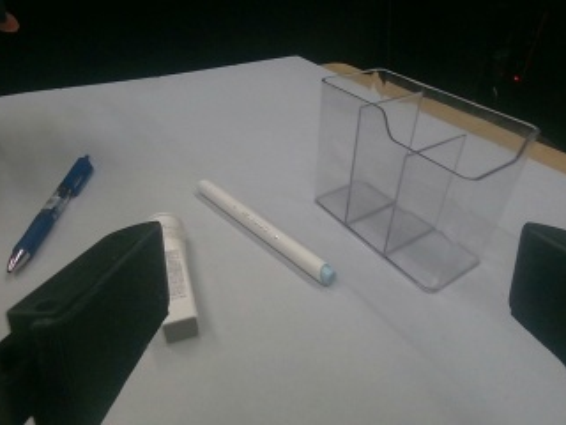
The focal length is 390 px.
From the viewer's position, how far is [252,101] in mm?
505

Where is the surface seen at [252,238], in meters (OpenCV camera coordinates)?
(-0.022, 0.019, 0.282)

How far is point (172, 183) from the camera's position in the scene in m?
0.340

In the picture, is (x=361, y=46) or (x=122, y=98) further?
(x=361, y=46)

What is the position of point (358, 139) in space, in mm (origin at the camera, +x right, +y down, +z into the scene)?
(49, -48, 249)

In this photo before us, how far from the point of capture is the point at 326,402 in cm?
18.5

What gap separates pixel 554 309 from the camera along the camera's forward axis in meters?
0.076

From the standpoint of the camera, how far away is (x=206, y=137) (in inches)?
16.34

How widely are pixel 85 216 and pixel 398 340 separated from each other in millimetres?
241

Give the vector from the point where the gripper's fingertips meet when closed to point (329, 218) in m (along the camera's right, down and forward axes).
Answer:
(0.025, -0.002, 0.193)

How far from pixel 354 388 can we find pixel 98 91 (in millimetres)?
494

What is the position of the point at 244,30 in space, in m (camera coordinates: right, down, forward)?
(-0.100, -0.482, 1.022)

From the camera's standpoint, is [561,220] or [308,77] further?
[308,77]

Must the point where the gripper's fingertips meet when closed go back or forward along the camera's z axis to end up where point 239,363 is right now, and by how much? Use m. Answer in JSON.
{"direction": "forward", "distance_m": 0.089}

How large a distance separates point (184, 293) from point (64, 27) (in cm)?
75.0

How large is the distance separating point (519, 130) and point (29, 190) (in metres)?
0.365

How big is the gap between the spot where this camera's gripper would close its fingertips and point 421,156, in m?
0.122

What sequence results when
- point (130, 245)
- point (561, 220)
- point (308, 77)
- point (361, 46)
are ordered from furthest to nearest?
point (361, 46) > point (308, 77) > point (561, 220) > point (130, 245)

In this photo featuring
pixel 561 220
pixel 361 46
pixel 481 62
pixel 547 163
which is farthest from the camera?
pixel 481 62

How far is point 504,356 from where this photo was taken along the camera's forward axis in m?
0.206

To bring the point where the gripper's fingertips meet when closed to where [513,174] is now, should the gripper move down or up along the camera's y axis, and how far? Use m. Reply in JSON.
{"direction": "up", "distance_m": 0.028}

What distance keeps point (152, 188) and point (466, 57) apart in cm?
166.0

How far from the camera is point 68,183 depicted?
12.60 inches

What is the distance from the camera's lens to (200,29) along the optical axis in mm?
930

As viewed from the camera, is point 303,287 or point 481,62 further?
point 481,62

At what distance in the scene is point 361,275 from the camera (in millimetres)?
255

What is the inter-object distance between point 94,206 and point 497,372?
299mm
